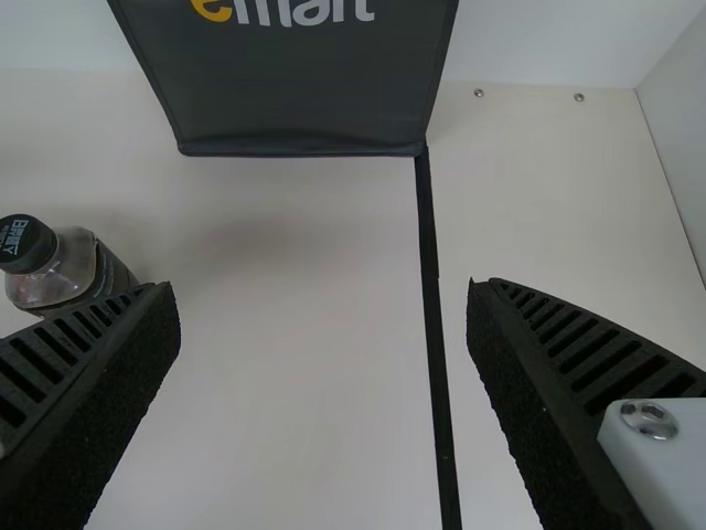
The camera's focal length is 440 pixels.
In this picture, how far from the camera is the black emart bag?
41.3 cm.

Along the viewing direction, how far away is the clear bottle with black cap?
31.0 cm.

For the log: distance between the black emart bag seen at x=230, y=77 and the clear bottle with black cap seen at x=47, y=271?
23.4 cm.

